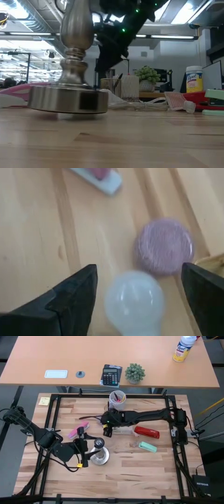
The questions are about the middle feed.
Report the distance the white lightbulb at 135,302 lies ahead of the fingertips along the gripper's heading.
3.9 cm
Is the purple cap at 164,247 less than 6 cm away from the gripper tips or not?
no
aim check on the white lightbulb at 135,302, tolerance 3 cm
no
